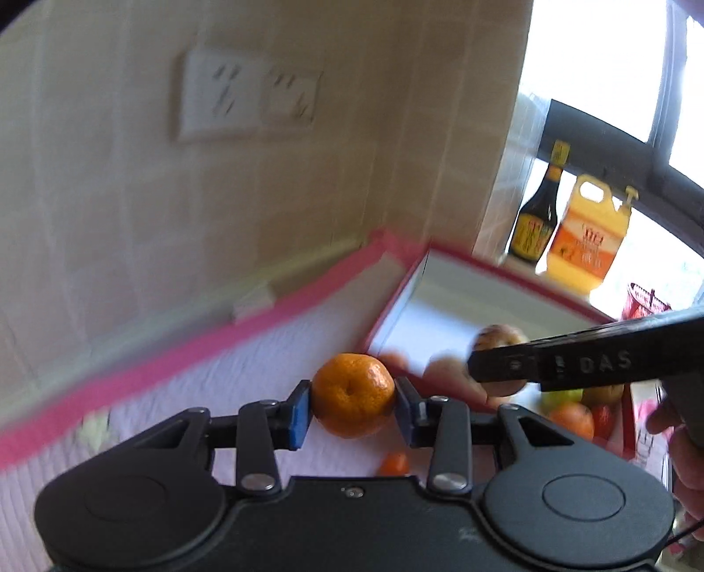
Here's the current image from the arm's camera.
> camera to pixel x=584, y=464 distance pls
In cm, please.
Its depth is about 5.4 cm.
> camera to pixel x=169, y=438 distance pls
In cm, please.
Its depth is about 7.6 cm.
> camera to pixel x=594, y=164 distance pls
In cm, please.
Its depth is about 49.2 cm.
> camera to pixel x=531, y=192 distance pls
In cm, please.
Its depth is about 59.6 cm.
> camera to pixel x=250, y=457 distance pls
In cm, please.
Its depth is about 6.7 cm.
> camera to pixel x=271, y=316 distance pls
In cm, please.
Its depth is about 38.3 cm.
